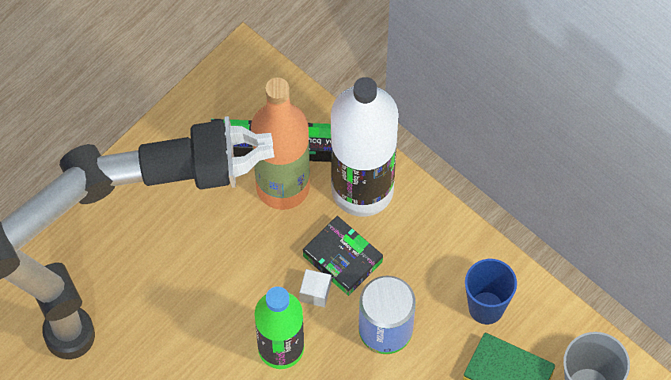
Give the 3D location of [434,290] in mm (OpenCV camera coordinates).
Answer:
(135, 139, 2875)

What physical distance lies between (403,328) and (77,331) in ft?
1.434

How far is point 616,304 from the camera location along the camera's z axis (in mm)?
3753

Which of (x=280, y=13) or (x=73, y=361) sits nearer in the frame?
(x=73, y=361)

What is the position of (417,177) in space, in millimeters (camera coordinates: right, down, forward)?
(115, -17, 2944)

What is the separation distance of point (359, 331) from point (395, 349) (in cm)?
5.5

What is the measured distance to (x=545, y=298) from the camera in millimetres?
2870

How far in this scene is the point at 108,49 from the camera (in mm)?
3965

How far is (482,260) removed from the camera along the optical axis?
2.791 metres

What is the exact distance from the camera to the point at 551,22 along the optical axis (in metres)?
3.148

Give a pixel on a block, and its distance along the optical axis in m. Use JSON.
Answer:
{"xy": [315, 288], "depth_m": 2.838}

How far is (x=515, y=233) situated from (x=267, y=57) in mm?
935

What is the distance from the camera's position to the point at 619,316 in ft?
12.284

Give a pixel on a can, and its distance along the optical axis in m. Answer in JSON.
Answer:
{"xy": [386, 314], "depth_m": 2.743}

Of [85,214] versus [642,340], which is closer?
[85,214]

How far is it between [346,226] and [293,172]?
0.391 feet

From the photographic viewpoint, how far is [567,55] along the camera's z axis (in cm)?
319.0

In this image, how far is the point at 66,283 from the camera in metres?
2.677

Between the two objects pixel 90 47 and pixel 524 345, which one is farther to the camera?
pixel 90 47
